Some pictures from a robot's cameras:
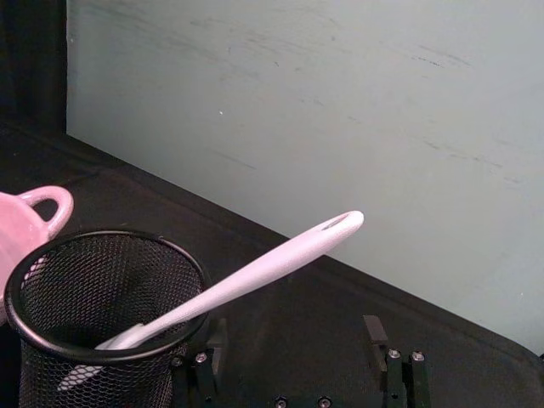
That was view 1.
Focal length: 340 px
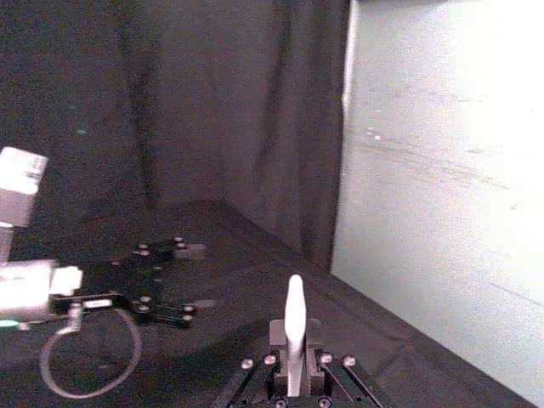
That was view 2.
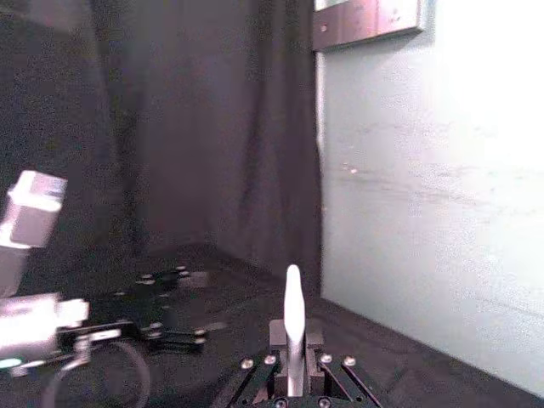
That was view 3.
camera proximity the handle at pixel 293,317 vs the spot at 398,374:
the handle at pixel 293,317
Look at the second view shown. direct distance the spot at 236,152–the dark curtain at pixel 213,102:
0.128 meters
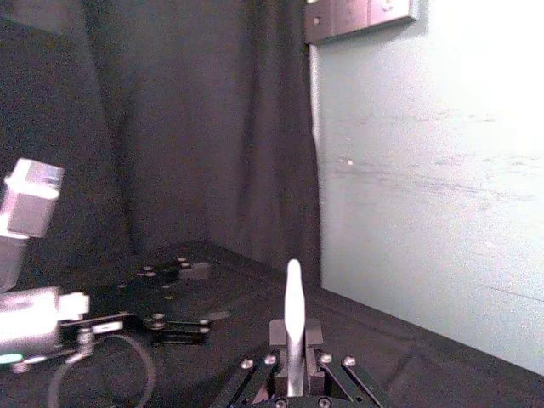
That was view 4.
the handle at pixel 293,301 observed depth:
0.151 meters
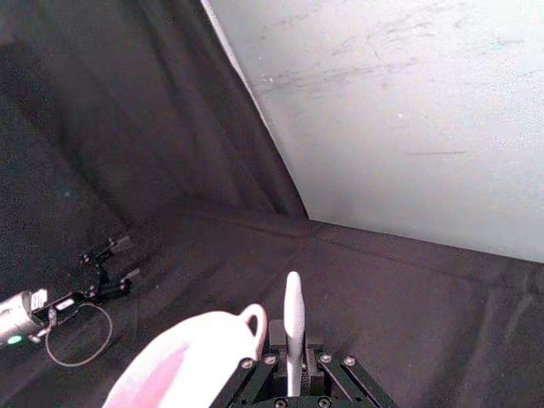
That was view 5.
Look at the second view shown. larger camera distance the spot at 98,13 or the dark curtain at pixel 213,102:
the dark curtain at pixel 213,102
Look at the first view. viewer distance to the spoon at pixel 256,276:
0.129 meters
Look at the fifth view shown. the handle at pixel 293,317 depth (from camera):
0.146 meters
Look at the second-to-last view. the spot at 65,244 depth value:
0.647 meters
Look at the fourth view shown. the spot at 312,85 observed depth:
0.826 meters
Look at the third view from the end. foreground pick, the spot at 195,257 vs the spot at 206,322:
the spot at 206,322
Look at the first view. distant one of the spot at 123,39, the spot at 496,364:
the spot at 123,39
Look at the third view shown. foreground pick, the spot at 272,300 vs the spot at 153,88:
the spot at 272,300
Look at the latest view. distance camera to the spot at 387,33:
0.581 meters
